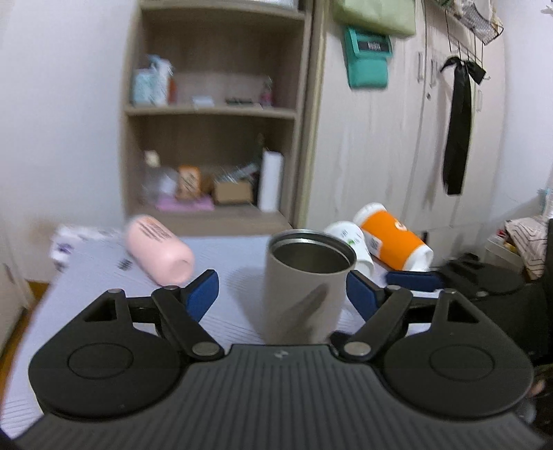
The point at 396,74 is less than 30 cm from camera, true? No.
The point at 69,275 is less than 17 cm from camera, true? No.
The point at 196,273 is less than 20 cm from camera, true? No.
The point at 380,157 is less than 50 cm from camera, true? No.
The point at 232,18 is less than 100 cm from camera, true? Yes.
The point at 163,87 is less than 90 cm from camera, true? Yes.
